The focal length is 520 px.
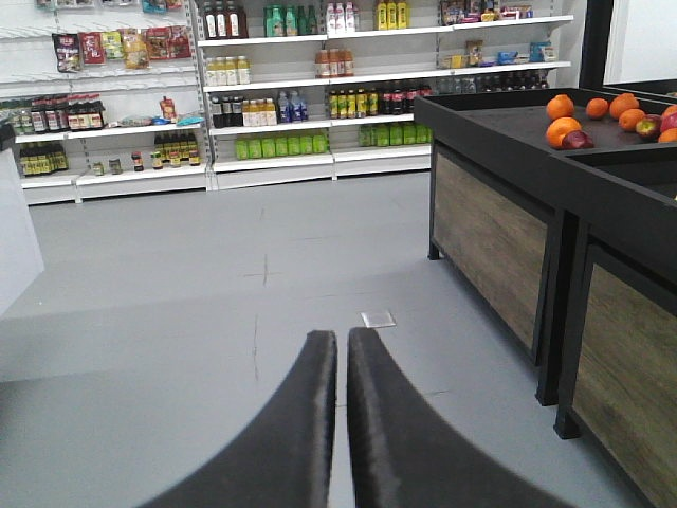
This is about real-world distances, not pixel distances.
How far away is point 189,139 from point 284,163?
2.514 ft

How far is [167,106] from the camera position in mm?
4029

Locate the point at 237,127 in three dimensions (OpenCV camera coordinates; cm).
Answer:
(-75.0, -81.8, 393.4)

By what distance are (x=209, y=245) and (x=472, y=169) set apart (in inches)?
62.90

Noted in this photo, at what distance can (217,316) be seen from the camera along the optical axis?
84.62 inches

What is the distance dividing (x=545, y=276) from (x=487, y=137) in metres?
0.45

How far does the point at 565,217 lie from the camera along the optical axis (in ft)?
4.24

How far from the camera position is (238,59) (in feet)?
12.41

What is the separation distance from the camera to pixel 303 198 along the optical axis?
363.8 cm

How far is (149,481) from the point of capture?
1.36 metres

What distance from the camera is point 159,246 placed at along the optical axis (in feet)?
9.66

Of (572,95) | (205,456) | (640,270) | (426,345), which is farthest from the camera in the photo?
(572,95)

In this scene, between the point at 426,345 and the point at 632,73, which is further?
the point at 632,73

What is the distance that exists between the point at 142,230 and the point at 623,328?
278.0 cm

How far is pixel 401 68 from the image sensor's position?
4241mm

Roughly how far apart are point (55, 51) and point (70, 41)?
127mm

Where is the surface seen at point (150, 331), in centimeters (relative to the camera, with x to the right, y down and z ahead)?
(-73.0, 37.3, 205.9)

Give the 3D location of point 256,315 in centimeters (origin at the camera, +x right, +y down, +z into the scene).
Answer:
(-33.0, 32.3, 213.3)

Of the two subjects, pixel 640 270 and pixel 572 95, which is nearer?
pixel 640 270

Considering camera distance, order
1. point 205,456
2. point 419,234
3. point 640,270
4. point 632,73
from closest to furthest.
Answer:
1. point 640,270
2. point 205,456
3. point 419,234
4. point 632,73

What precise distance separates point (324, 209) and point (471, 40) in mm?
1973

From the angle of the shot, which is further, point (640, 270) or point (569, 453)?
point (569, 453)

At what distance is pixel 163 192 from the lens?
3.97 meters
